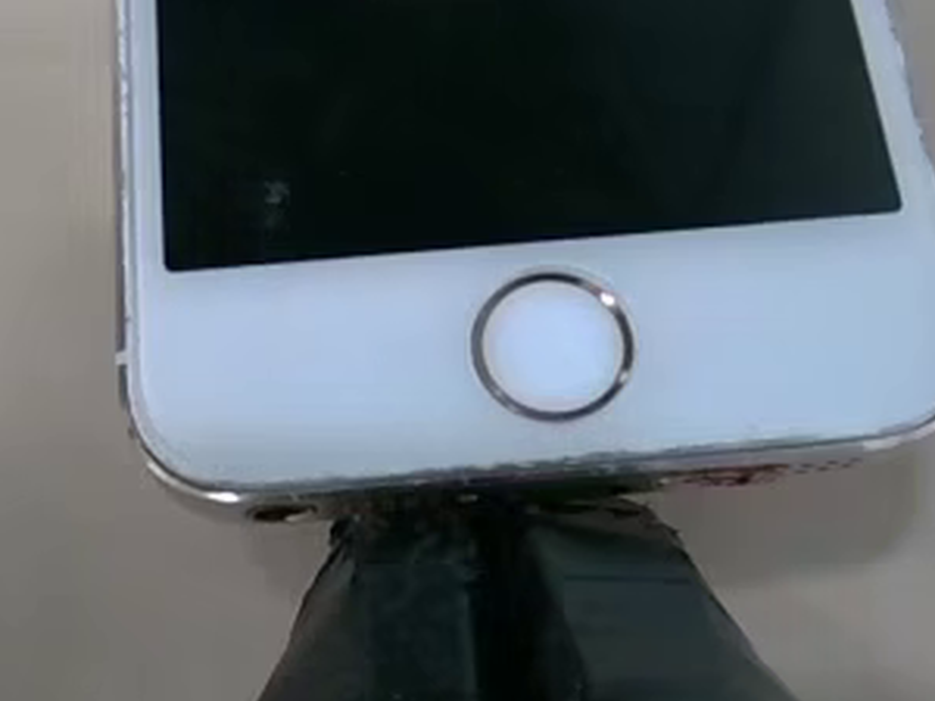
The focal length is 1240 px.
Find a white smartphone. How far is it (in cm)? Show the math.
Position in the image: (528, 172)
Opposite edges: (122, 91), (905, 81)
Size in pixels = sqrt((905 - 122)^2 + (91 - 81)^2) = 783 px
Actual size: about 5.7 cm
Distance from the camera = focal length * actual size / size in pixels = 1240 * 5.7 / 783 = 9.0 cm
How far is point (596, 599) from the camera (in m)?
0.076
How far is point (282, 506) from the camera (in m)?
0.085
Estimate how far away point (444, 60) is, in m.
0.089
